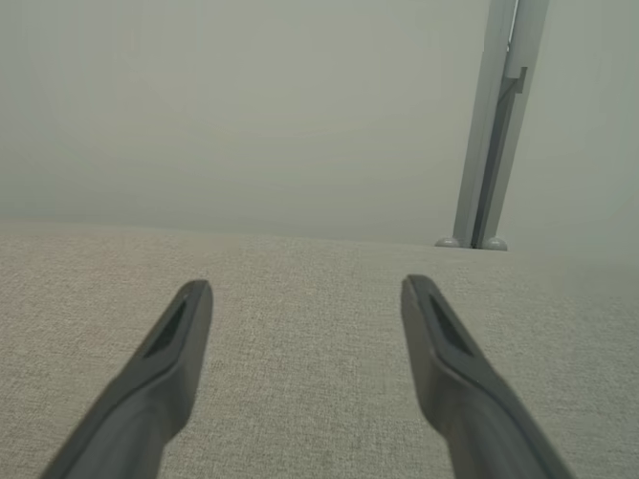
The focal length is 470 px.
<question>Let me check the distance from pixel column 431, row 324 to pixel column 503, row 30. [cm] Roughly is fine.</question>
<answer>Close to 67cm.</answer>
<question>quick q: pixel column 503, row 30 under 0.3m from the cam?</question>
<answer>no</answer>
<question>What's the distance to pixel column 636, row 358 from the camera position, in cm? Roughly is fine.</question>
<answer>Its depth is about 32cm.</answer>
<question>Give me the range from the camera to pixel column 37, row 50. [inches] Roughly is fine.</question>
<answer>About 27in from the camera.</answer>
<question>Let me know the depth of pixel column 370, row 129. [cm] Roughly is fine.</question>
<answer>The camera is 70cm from pixel column 370, row 129.</answer>
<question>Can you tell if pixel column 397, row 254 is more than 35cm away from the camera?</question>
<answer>yes</answer>
